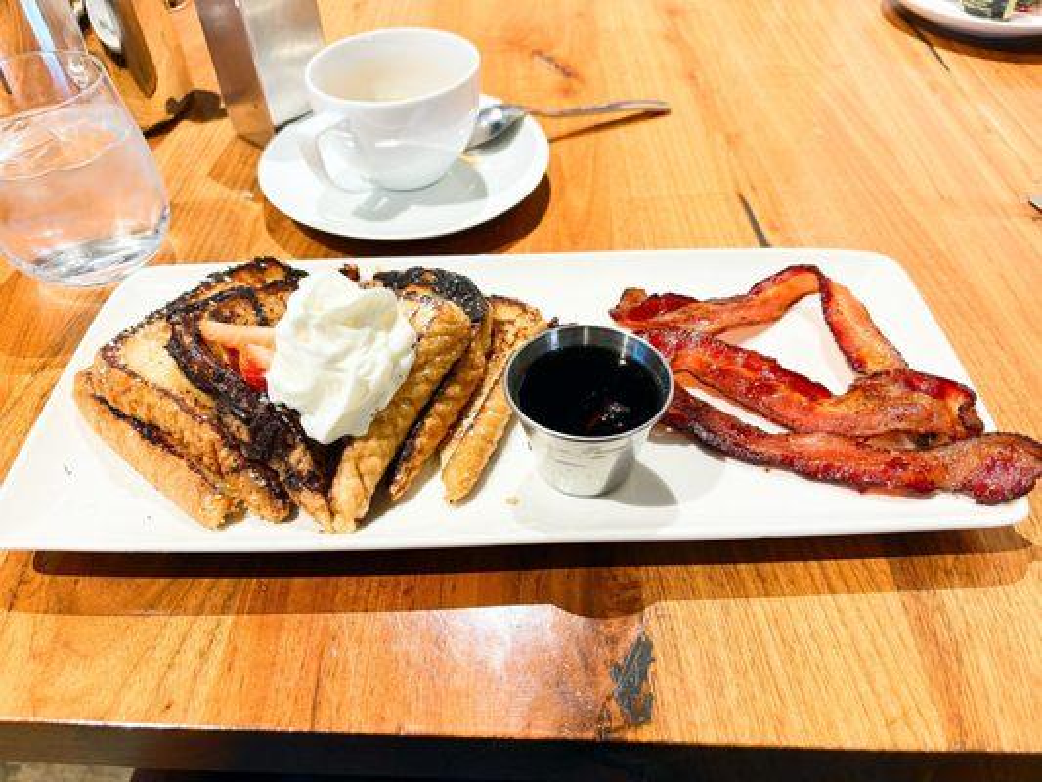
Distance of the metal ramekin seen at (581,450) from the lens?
15.5 in
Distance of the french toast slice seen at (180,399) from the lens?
17.0 in
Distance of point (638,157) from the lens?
24.7 in
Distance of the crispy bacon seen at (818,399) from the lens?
17.4 in
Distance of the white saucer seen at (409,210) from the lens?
22.3 in
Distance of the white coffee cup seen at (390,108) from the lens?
20.4 in
